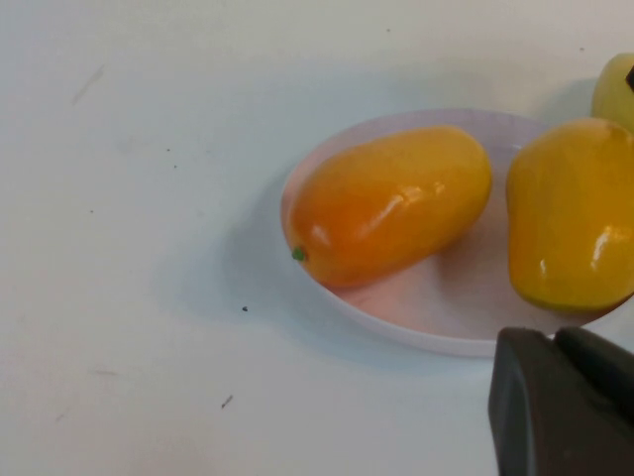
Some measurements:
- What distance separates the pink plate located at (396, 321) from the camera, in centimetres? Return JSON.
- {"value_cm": 27.9}
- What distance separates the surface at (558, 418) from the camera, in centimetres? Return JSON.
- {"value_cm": 7.8}
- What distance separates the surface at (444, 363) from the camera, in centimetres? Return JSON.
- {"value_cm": 26.1}
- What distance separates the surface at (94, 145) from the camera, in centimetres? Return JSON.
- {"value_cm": 41.7}
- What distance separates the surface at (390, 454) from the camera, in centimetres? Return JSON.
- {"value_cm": 23.2}
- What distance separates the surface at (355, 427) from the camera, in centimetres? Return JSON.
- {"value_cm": 24.2}
